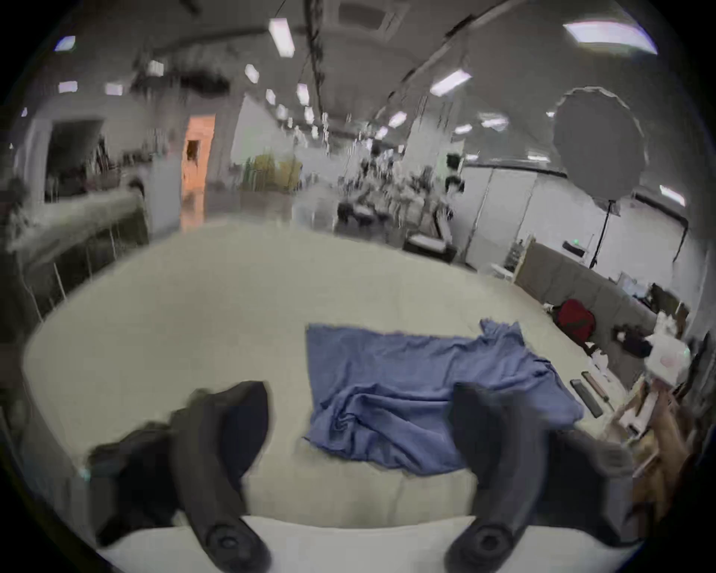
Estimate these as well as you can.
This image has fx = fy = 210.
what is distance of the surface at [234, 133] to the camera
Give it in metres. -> 4.48
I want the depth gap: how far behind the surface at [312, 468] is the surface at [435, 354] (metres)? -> 0.23
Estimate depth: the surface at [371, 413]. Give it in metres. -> 0.26
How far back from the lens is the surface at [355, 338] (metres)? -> 0.41
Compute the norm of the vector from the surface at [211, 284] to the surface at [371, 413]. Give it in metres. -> 0.47
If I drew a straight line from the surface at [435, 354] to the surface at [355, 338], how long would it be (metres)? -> 0.17
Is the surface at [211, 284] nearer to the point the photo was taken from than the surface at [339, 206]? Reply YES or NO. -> YES
